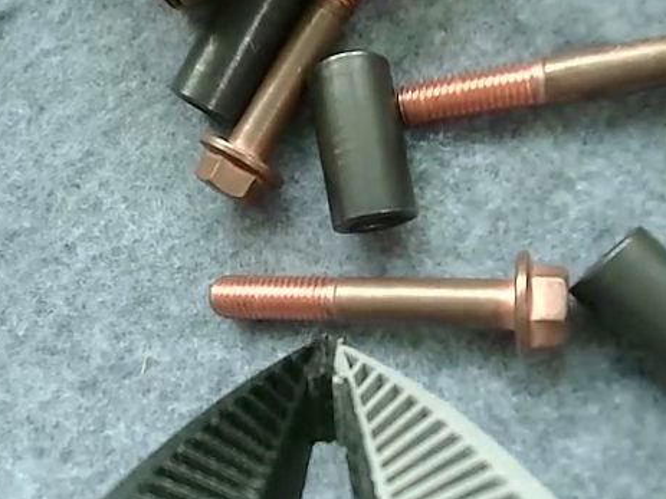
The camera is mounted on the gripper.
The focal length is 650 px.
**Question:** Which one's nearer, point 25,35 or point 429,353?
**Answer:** point 429,353

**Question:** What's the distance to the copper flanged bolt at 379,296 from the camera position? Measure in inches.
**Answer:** 5 inches

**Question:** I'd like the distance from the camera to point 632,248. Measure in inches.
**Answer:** 5 inches

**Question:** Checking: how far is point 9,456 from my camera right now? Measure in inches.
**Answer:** 6 inches

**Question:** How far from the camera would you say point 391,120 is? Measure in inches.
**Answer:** 5 inches

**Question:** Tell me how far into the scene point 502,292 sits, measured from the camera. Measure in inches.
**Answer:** 5 inches

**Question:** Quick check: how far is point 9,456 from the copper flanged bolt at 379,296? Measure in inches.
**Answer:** 4 inches

